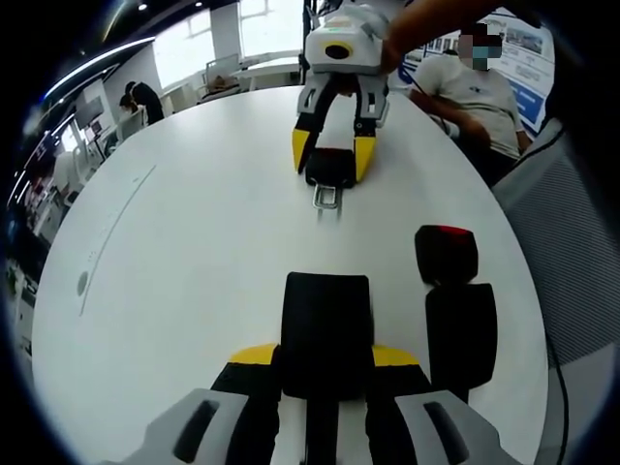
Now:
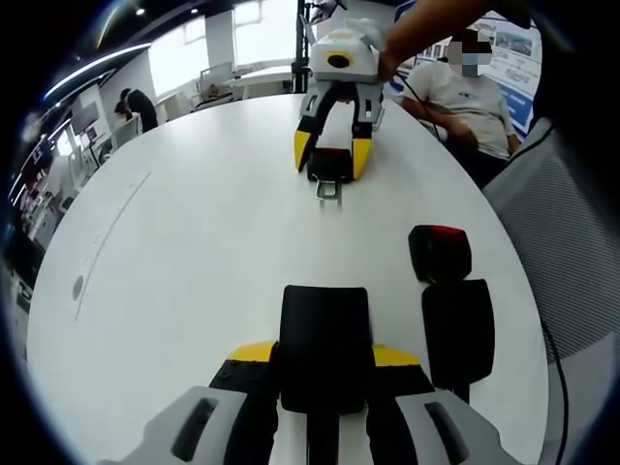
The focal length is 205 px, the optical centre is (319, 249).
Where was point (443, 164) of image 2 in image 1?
[451, 161]
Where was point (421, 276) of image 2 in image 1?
[427, 278]
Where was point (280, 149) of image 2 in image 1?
[286, 143]
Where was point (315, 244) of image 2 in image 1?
[319, 243]
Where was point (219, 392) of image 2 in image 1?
[220, 395]
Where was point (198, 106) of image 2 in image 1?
[204, 97]
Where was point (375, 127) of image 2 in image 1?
[379, 123]
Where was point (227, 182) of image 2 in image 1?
[231, 177]
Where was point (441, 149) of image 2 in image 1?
[451, 147]
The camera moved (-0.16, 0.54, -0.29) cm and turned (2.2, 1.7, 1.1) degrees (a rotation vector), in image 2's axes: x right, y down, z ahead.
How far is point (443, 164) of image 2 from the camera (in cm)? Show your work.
Match in image 1: (451, 161)
Lens distortion: too large to triangulate
Depth by eye ≈ 27.2 cm
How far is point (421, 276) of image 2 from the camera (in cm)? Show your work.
Match in image 1: (427, 278)
Lens distortion: too large to triangulate
Depth by eye ≈ 14.4 cm
